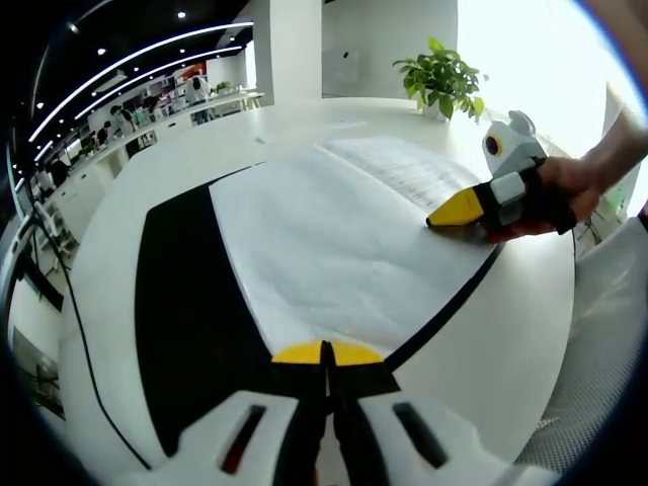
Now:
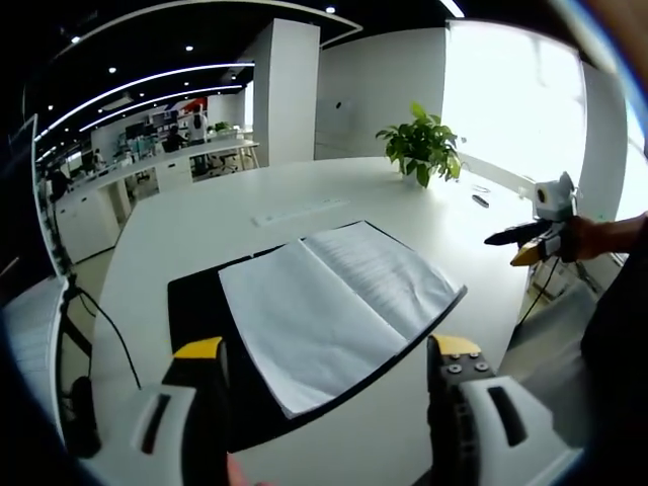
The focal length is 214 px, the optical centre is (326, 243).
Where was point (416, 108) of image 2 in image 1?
[433, 43]
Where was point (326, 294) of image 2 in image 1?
[358, 193]
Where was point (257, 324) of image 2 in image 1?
[256, 235]
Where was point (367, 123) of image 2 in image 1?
[376, 71]
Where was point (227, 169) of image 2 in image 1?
hidden
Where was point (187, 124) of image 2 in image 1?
[187, 89]
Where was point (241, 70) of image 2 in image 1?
[239, 31]
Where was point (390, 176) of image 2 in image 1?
[409, 111]
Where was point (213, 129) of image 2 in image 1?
[214, 91]
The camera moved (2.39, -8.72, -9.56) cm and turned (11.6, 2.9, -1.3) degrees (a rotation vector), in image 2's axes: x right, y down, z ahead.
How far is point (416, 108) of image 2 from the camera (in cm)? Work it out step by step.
In image 1: (433, 43)
Lens distortion: too large to triangulate
Depth ≈ 76.7 cm
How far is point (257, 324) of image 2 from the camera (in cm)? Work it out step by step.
In image 1: (256, 235)
Lens distortion: too large to triangulate
Depth ≈ 28.0 cm
